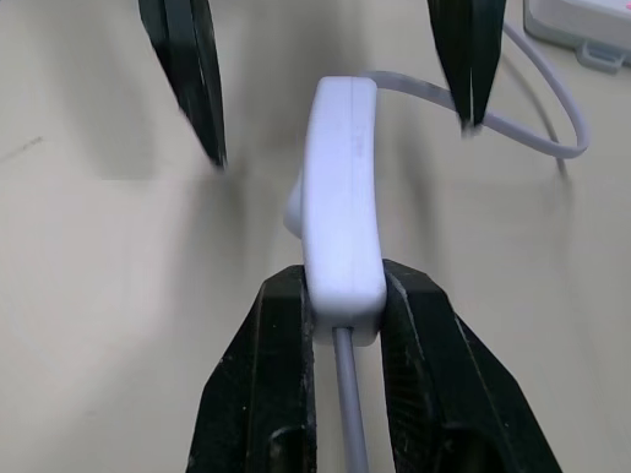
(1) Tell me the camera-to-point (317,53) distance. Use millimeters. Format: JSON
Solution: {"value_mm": 236}
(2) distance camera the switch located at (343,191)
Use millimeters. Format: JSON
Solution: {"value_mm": 94}
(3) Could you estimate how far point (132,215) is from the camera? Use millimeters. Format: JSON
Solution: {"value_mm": 175}
